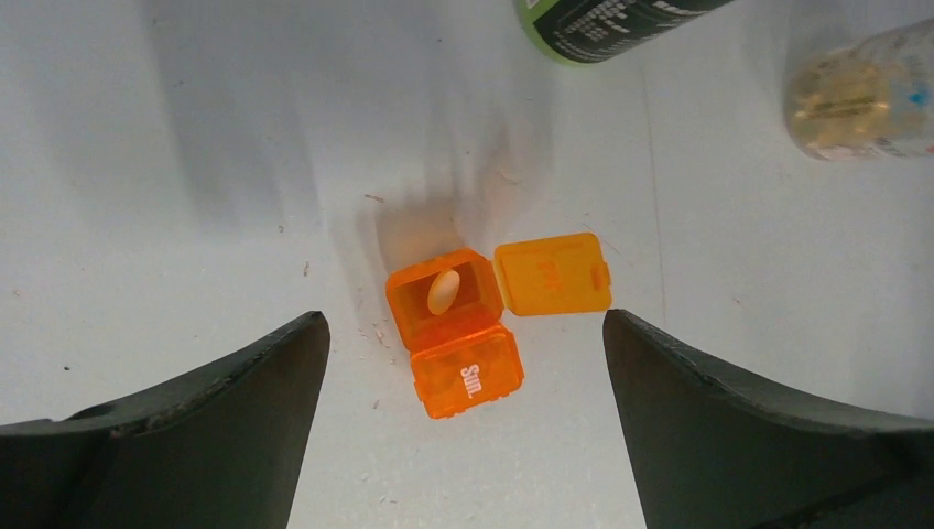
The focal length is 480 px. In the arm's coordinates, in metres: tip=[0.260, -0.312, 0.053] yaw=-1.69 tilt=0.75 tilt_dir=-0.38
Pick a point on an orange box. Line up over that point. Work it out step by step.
Orange box: at (467, 376)
Spot straight below the gripper: (445, 302)
Error right in the image ~ 0.006 m
Error up in the image ~ -0.025 m
Image right, in the arm's axes = (cos(yaw), sin(yaw)) = (cos(-1.69), sin(-1.69)) = (-0.119, -0.993)
Image up, in the arm's axes = (-sin(yaw), cos(yaw)) = (0.993, -0.119)
Move = error right * image right + error up * image up = 0.006 * (-0.119, -0.993) + (-0.025) * (0.993, -0.119) = (-0.026, -0.003) m
New position = tip + move = (0.260, -0.312) + (-0.026, -0.003) = (0.234, -0.315) m
Distance to move = sqrt((-0.026)**2 + (-0.003)**2) = 0.026 m
Lined up already (within 0.02 m)? 0.026 >= 0.02, so no
